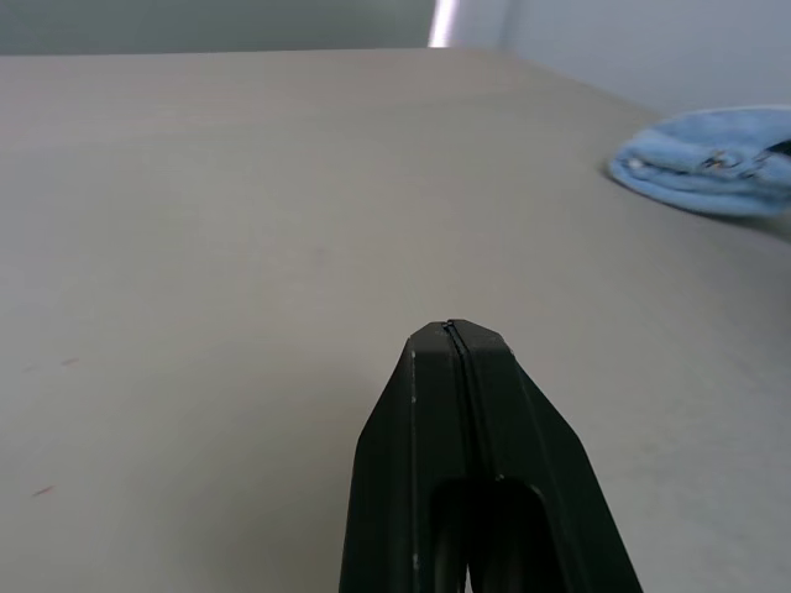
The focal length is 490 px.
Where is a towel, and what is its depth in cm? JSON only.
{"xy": [714, 159], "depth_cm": 36.6}
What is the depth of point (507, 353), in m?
0.074
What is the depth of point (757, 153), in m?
0.351
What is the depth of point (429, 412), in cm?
6.4
